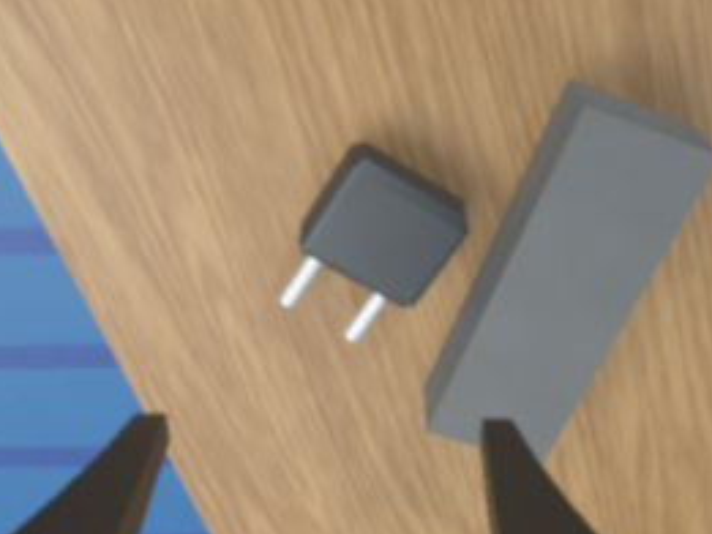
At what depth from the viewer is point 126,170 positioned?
22.6 cm

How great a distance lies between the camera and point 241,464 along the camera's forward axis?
10.53 inches

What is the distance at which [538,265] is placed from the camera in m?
0.213

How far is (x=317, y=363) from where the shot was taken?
9.86 inches

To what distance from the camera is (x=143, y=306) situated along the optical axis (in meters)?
0.244

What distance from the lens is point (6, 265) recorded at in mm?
239

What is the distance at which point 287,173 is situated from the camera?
0.225m

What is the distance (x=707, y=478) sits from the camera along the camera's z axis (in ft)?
0.872

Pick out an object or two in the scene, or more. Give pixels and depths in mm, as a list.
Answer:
- block (566,265): 212 mm
- plug (377,232): 214 mm
